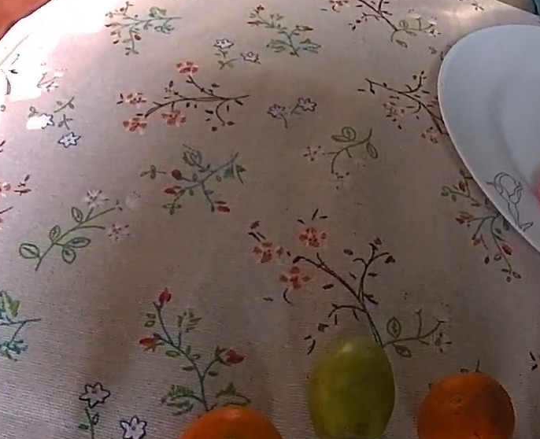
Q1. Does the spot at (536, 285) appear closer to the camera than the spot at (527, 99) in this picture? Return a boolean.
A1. true

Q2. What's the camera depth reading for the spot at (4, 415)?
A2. 6.8 inches

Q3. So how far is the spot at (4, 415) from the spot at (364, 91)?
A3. 8.6 inches

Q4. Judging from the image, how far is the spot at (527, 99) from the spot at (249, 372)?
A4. 8.4 inches

